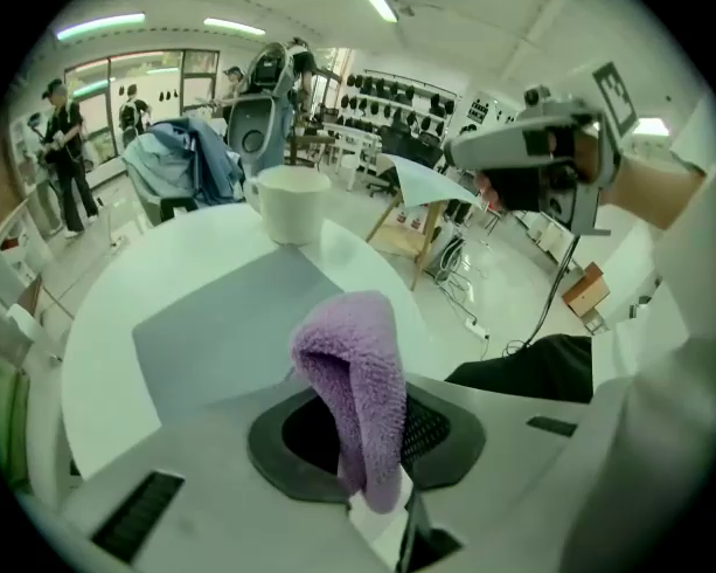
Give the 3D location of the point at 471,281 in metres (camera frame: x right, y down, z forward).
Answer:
(1.141, -0.051, 1.599)

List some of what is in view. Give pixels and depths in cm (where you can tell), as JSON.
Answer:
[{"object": "notebook", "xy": [221, 332], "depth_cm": 13.7}, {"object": "cloth", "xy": [353, 366]}]

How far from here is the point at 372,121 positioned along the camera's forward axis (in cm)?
249.4

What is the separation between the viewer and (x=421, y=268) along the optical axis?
1.14m

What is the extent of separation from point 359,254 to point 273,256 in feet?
0.42

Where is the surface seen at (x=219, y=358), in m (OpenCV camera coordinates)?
(-0.120, 0.063, 0.123)

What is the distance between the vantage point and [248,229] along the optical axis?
24.9 cm

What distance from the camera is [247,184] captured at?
0.22 metres

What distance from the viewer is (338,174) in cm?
268.1

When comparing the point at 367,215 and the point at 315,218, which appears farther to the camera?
the point at 367,215

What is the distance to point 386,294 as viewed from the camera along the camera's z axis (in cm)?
23.7

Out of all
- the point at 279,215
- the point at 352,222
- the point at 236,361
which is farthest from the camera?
the point at 352,222

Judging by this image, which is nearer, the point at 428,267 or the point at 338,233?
the point at 338,233

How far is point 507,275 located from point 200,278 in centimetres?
284.1

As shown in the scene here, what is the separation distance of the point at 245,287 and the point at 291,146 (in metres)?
1.74

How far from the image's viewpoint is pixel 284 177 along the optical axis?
232 millimetres

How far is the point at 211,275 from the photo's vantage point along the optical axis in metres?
0.18

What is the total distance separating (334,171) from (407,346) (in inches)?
133.07
